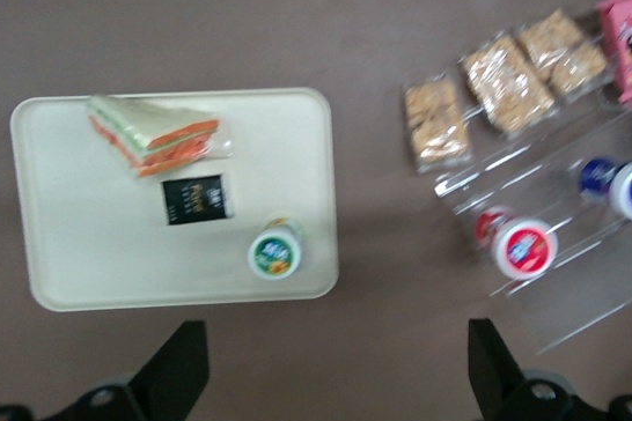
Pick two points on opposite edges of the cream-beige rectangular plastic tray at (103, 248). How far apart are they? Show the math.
True size ≈ 38.8 cm
Edges: (21, 206), (334, 190)
Apparent size = √((334 - 21)² + (206 - 190)²) = 313 px
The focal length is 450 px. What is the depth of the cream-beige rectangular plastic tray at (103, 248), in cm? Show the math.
Distance from the camera = focal length × true size / apparent size = 450 × 38.8 / 313 = 55.8 cm
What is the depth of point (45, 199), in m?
0.550
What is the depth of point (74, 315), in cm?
56.9
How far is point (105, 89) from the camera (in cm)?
54.0
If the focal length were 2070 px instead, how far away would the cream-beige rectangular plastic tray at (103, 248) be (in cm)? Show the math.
Distance from the camera = focal length × true size / apparent size = 2070 × 38.8 / 313 = 256.6 cm
